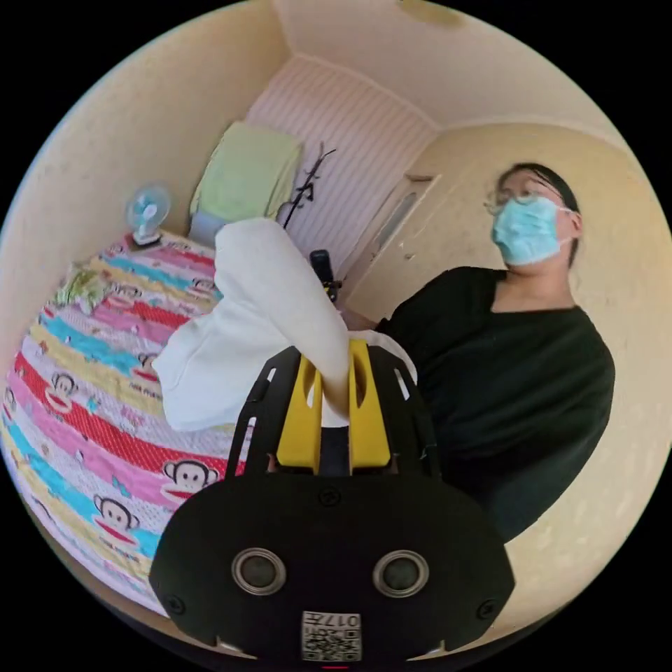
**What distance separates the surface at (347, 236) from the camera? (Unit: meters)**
The depth is 2.386m.

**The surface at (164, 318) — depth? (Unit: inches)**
Roughly 28.2in.

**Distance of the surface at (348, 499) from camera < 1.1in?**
no

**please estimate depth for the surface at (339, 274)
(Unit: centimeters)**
285.1cm from the camera.

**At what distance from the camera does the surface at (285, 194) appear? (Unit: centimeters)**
That's 168.3cm.

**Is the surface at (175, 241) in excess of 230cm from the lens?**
no

